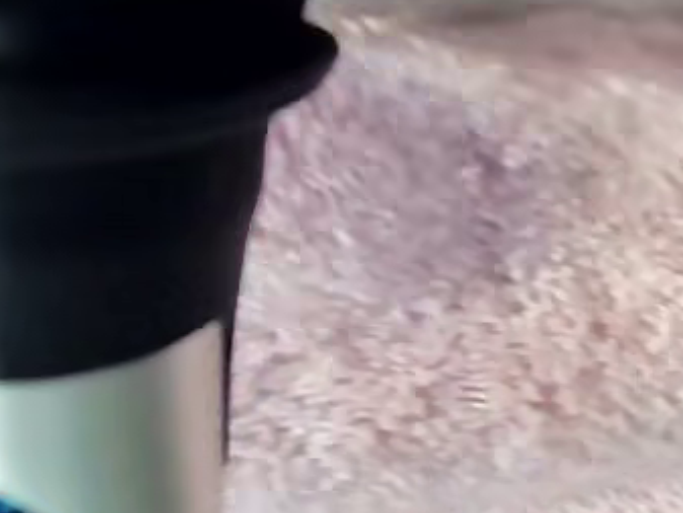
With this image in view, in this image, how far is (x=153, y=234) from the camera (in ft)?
0.27

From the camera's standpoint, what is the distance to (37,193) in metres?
0.07

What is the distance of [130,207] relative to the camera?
0.257 feet

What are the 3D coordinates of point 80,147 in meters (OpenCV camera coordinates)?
(-0.028, -0.012, 0.071)

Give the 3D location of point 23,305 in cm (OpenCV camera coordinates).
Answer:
(-3.7, 0.5, 8.1)

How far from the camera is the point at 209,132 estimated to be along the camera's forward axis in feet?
0.26

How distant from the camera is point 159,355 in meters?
0.09

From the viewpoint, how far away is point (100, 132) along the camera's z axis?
7.1cm

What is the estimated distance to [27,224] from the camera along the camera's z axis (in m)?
0.07

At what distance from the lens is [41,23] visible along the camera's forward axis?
6.6cm

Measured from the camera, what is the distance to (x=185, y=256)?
0.282 feet
